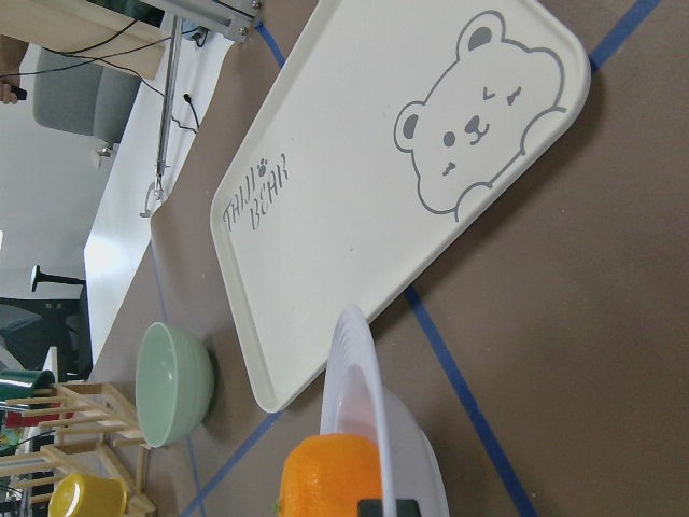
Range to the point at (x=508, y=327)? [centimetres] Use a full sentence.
In camera coordinates, the point at (x=508, y=327) has a depth of 28.0 cm.
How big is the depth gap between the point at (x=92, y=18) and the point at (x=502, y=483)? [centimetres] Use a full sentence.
The depth gap between the point at (x=502, y=483) and the farther point at (x=92, y=18) is 65.9 cm.
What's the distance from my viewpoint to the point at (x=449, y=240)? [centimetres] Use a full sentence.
From the lens, the point at (x=449, y=240) is about 31.3 cm away.
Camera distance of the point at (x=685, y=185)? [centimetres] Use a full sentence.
From the lens, the point at (x=685, y=185) is about 21.8 cm away.
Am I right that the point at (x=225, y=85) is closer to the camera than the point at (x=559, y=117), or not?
No
